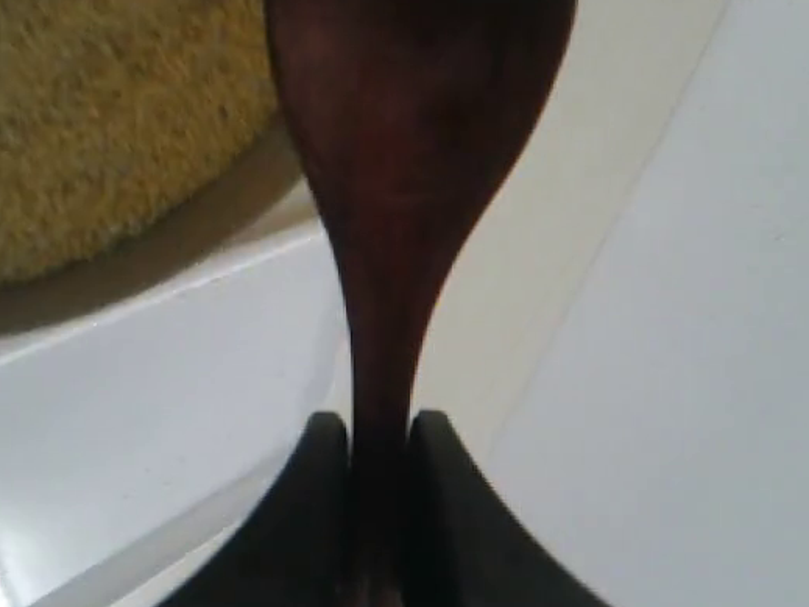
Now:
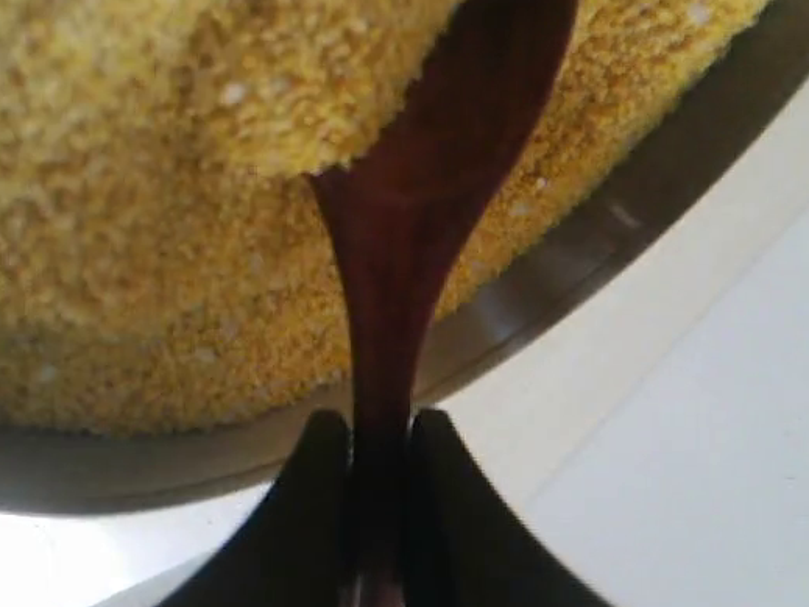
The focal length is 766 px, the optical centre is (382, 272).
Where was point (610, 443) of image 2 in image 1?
[570, 371]
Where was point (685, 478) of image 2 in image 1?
[644, 383]
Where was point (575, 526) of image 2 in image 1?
[559, 462]
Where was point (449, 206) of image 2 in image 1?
moved
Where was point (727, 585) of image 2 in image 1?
[708, 477]
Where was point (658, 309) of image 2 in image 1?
[564, 213]
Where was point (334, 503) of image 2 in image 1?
on the gripper
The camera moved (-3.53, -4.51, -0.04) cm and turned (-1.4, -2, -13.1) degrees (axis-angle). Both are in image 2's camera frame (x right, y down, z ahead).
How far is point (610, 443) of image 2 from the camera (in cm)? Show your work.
In image 1: (570, 371)
Lens distortion: small
Corrected for the turn = (570, 371) rotated by (1.4, 2, 13.1) degrees = (572, 396)
Parallax in y = 396 - 443 = -47 px
Pixels from centre = 396 - 272 = 124 px
Depth = (focal length * move down - pixels from centre * move ahead) / parallax = (766 * (-4.51) - 124 * (-0.04)) / (-47) = (-3454.66 - (-4.96)) / (-47) = -3449.7 / (-47) = 73.4 cm
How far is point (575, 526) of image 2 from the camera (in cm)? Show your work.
In image 1: (559, 462)
Lens distortion: small
Corrected for the turn = (559, 462) rotated by (1.4, 2, 13.1) degrees = (540, 482)
Parallax in y = 482 - 526 = -44 px
Pixels from centre = 482 - 272 = 210 px
Depth = (focal length * move down - pixels from centre * move ahead) / parallax = (766 * (-4.51) - 210 * (-0.04)) / (-44) = (-3454.66 - (-8.4)) / (-44) = -3446.26 / (-44) = 78.3 cm
